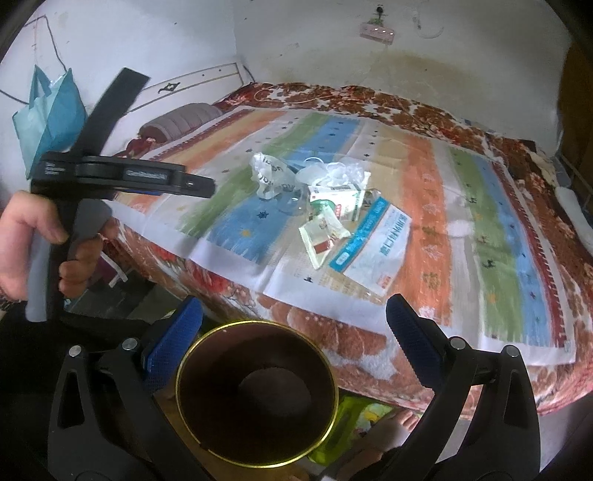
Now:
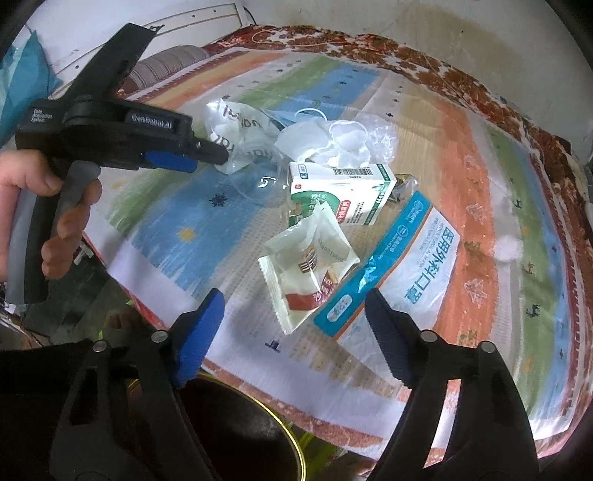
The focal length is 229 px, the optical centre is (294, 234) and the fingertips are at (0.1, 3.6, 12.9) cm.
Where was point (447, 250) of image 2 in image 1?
[403, 226]
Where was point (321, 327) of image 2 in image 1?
[333, 267]
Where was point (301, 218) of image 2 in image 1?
[316, 215]
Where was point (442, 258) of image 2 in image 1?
[400, 230]
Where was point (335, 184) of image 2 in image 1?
[332, 194]
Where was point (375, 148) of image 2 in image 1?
[352, 175]
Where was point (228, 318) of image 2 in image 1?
[281, 269]
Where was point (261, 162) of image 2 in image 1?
[287, 191]
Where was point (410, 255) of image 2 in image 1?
[378, 230]
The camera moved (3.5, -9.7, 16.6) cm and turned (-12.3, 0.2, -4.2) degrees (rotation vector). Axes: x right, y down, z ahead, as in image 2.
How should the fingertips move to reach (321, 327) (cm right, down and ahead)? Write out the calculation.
Match in image 1: (333, 267)
Lens distortion: small
With the camera's turn undone = (333, 267) rotated by (12.3, -0.2, 4.2) degrees = (331, 220)
Shift in y = 220 - 327 = -107 px
Pixels from centre = 220 - 234 = -14 px
Depth = (focal length * move down - pixels from centre * move ahead) / shift = (229 * (-9.7) - (-14) * 16.6) / (-107) = (-2221.3 - (-232.4)) / (-107) = -1988.9 / (-107) = 18.6 cm
Right of the camera ≈ 2.4 cm
Down from the camera ≈ 8.1 cm
Offset = (right, down, depth) - fingertips = (2.4, 8.1, 18.6) - (0.1, 3.6, 12.9) = (2.3, 4.5, 5.7) cm
Between the fingers? no
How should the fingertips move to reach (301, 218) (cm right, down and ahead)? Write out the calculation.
Match in image 1: (316, 215)
Lens distortion: small
With the camera's turn undone = (316, 215) rotated by (12.3, -0.2, 4.2) degrees = (319, 166)
Shift in y = 166 - 218 = -52 px
Pixels from centre = 166 - 234 = -68 px
Depth = (focal length * move down - pixels from centre * move ahead) / shift = (229 * (-9.7) - (-68) * 16.6) / (-52) = (-2221.3 - (-1128.8)) / (-52) = -1092.5 / (-52) = 21.0 cm
Right of the camera = (x - centre x) * depth / focal length = (301 - 294) * 21.0 / 229 = 0.6 cm
Down from the camera = (y - centre y) * depth / focal length = (218 - 234) * 21.0 / 229 = -1.5 cm
Offset = (right, down, depth) - fingertips = (0.6, -1.5, 21.0) - (0.1, 3.6, 12.9) = (0.5, -5.1, 8.1) cm
Between the fingers? no
